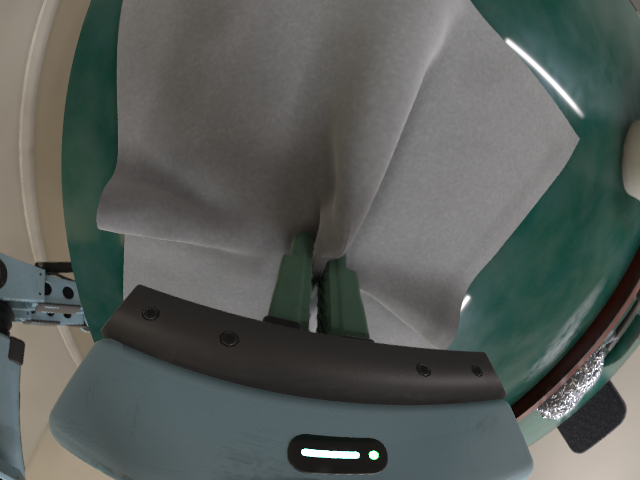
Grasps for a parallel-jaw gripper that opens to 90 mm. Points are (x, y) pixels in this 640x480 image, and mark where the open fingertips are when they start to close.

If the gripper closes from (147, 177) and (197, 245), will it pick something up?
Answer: No

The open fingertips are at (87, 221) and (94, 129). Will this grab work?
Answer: No

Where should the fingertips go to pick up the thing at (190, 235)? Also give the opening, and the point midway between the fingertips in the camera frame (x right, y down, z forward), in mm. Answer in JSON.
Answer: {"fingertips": [[168, 245], [185, 182]], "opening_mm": 43, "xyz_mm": [-80, -13, 131]}

